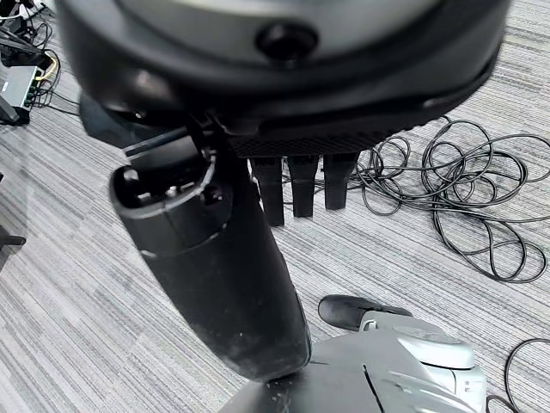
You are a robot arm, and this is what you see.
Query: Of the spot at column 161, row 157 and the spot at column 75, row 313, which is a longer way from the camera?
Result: spot at column 75, row 313
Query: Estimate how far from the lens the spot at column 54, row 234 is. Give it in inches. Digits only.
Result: 35.8
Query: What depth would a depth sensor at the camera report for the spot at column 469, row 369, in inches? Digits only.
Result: 11.9
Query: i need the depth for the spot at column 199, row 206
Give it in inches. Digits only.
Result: 2.6
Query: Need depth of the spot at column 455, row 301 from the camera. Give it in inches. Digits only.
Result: 21.9
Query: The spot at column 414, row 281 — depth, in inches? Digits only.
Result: 22.9
